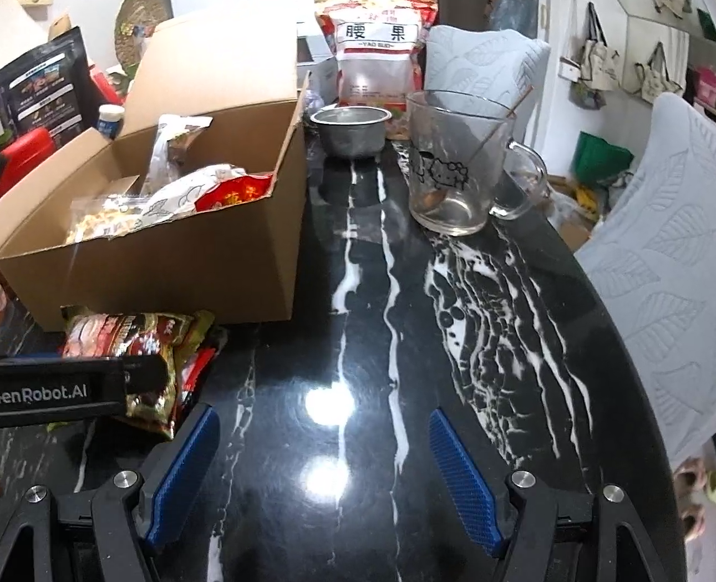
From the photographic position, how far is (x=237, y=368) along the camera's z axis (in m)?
0.189

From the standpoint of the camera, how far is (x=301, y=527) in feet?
0.412

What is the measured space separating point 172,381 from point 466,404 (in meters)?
0.160

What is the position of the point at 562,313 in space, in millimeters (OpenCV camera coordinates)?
(152, 14, 221)

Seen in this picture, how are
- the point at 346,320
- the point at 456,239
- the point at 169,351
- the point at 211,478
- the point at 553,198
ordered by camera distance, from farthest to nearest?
1. the point at 553,198
2. the point at 456,239
3. the point at 346,320
4. the point at 169,351
5. the point at 211,478

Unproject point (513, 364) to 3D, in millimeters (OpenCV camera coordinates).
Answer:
(96, 43, 190)

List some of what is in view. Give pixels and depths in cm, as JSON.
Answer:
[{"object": "black marble table", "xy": [386, 324], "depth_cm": 21.4}]

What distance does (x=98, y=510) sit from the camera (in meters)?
0.050

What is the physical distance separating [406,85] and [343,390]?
16.23 inches

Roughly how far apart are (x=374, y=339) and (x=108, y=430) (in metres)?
0.175

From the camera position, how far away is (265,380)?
184 mm

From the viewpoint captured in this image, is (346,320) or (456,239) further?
(456,239)

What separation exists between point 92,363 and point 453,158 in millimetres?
245

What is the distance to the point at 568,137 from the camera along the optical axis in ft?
5.357

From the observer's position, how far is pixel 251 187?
22.2 centimetres

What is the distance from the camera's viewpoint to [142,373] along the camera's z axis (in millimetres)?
132

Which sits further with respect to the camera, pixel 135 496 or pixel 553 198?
pixel 553 198

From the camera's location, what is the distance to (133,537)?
4.6cm
